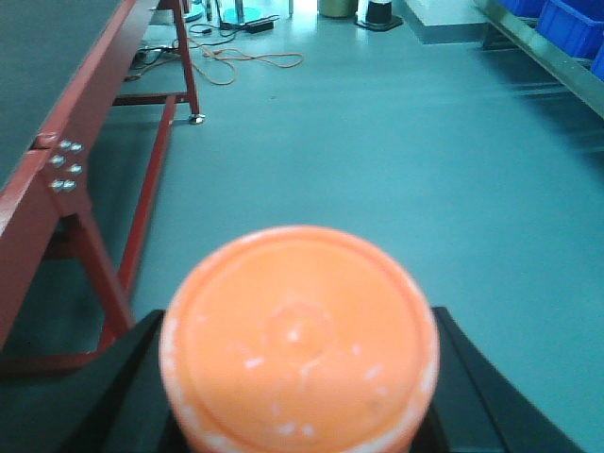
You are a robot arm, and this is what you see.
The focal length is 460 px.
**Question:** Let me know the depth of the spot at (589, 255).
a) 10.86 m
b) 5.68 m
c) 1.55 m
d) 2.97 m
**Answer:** c

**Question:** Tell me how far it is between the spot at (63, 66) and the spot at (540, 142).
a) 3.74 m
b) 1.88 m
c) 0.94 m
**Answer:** b

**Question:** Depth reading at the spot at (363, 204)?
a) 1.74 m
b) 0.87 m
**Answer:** a

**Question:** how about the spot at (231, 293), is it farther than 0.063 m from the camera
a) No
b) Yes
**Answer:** b

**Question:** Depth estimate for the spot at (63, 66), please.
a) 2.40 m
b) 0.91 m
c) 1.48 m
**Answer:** b

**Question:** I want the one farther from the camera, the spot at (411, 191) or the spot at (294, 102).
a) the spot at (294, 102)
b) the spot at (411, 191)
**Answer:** a

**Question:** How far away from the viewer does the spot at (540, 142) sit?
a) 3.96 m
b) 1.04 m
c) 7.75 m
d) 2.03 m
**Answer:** d

